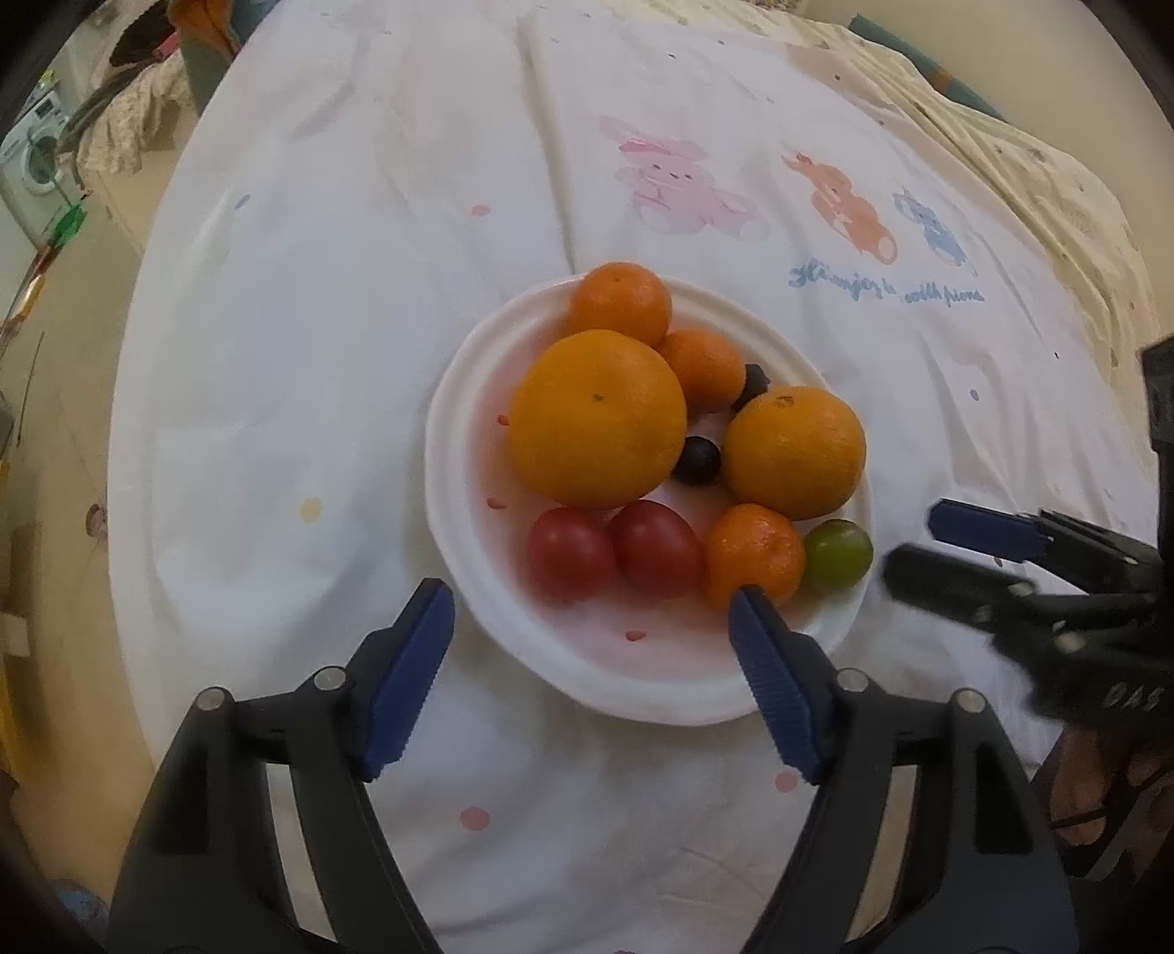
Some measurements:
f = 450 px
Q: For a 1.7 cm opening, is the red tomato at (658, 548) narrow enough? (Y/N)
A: N
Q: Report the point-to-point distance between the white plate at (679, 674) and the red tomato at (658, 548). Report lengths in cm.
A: 4.7 cm
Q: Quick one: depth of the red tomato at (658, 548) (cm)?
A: 15.3 cm
